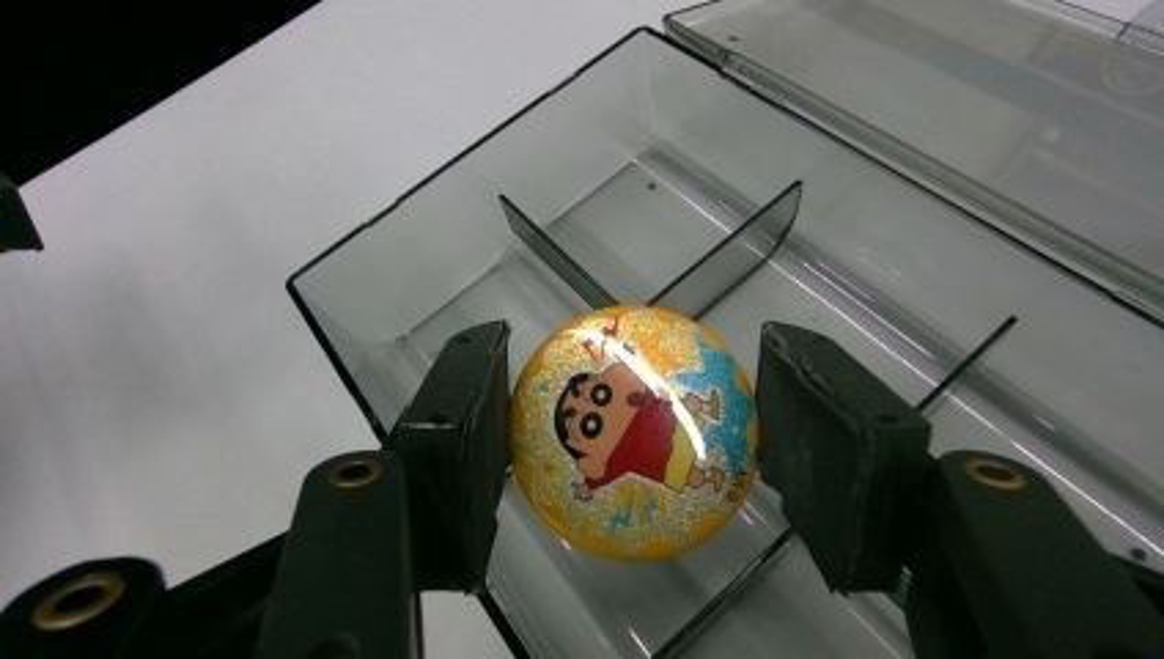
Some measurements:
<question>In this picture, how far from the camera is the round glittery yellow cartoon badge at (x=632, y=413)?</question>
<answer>The depth of the round glittery yellow cartoon badge at (x=632, y=413) is 3.4in.</answer>
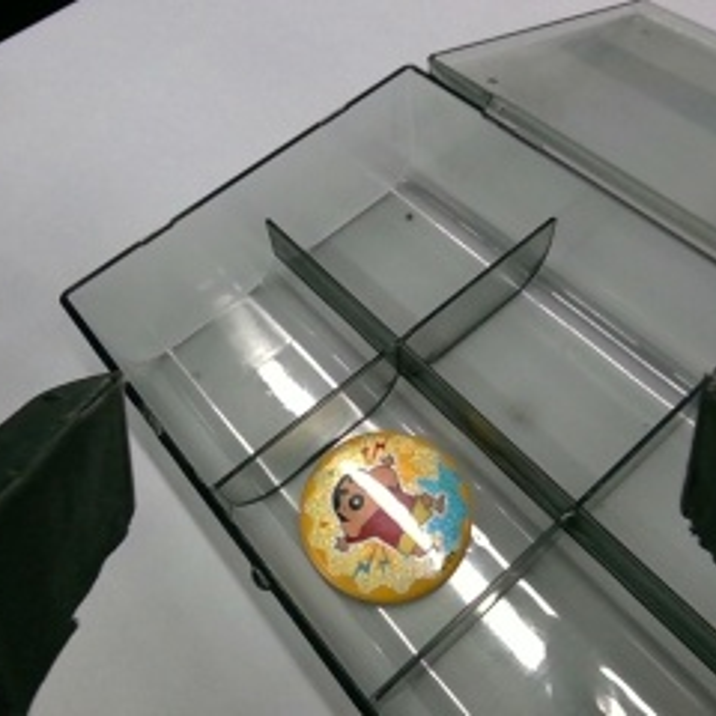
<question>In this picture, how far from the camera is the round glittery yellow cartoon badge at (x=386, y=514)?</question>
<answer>The depth of the round glittery yellow cartoon badge at (x=386, y=514) is 6.4in.</answer>
